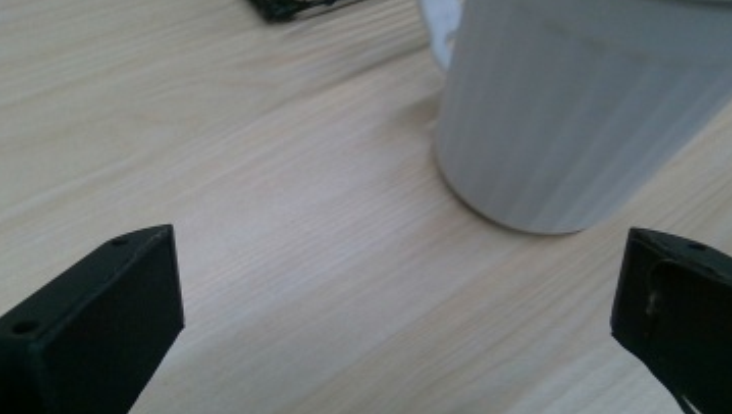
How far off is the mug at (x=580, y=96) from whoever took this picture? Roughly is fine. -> roughly 5 inches
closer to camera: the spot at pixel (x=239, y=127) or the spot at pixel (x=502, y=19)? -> the spot at pixel (x=502, y=19)
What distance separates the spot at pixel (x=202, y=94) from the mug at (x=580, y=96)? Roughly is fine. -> roughly 6 inches
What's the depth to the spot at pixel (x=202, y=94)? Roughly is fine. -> roughly 8 inches
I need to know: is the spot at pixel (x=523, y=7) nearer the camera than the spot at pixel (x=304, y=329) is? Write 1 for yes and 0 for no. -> 1
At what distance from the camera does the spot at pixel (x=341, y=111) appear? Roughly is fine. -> roughly 8 inches
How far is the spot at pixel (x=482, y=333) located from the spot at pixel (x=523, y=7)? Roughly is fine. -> roughly 4 inches
